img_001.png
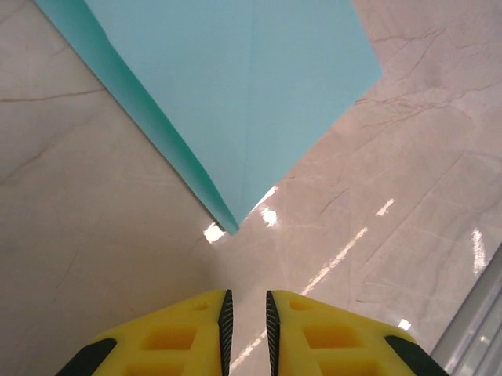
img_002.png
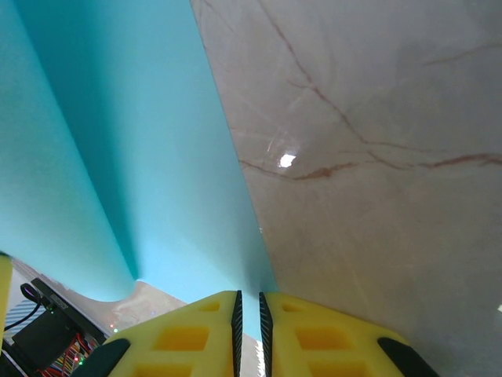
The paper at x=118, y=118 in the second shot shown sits eighty-seven millimetres from the camera.
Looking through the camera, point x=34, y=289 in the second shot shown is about four hundred sixty-five millimetres away.
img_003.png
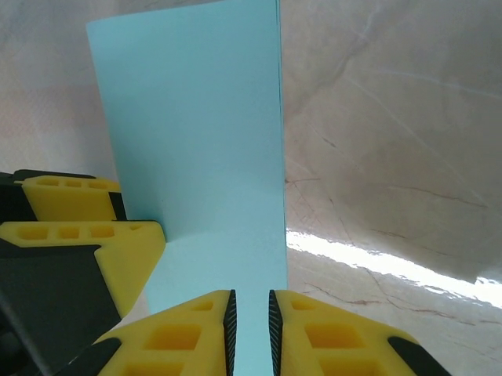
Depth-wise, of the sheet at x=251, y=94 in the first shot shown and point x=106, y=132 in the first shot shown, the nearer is point x=106, y=132 in the first shot shown.
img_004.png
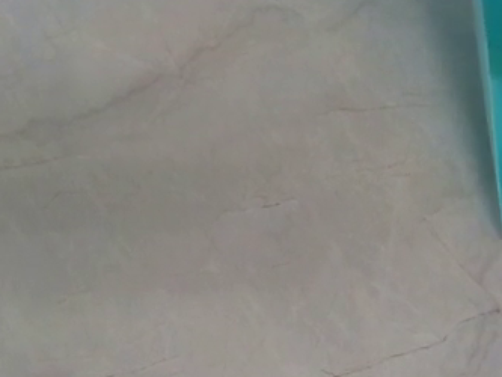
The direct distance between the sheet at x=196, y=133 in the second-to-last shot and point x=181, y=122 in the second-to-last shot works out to nine millimetres.
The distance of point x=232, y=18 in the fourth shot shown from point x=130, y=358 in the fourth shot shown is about one hundred sixty-eight millimetres.
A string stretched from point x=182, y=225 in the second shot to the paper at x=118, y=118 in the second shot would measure thirty-seven millimetres.
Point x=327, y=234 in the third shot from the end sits sixty-three millimetres from the camera.
